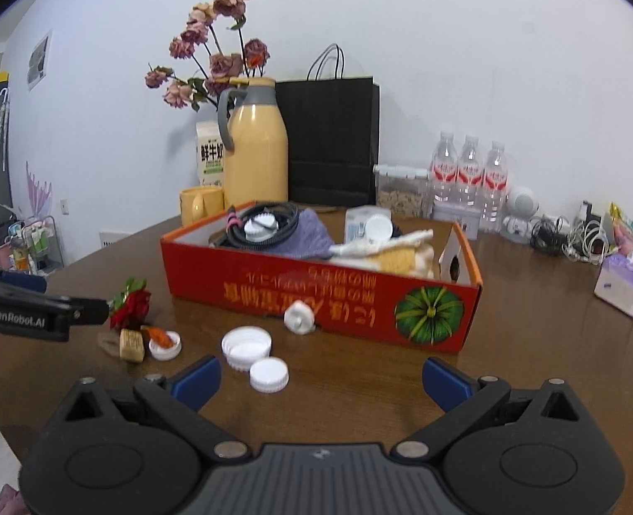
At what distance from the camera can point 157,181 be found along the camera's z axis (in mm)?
979

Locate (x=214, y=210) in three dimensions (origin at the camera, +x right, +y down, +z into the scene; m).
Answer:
(-0.208, -0.098, 0.606)

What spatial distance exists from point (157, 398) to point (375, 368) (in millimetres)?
194

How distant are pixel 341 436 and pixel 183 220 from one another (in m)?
0.56

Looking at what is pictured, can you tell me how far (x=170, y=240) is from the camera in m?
0.32

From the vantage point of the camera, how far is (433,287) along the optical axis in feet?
0.76

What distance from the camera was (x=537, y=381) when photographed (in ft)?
0.67

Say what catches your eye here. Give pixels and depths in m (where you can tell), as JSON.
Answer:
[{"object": "cork", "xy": [132, 345], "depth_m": 0.225}, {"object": "tissue pack", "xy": [624, 285]}, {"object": "red cardboard box", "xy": [322, 293], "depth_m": 0.266}]

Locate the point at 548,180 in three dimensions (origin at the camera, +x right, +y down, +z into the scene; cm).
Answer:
(57.0, -20.7, 59.1)

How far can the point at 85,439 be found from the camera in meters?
0.04

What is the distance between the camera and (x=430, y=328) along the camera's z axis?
0.801 ft

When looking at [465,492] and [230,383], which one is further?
[230,383]

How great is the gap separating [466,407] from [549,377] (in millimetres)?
236

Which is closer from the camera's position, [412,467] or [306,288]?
[412,467]

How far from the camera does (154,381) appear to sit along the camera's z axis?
0.08 m

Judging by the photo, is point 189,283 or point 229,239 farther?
point 229,239

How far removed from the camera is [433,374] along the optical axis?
11.4 cm

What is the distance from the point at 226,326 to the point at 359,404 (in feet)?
0.50
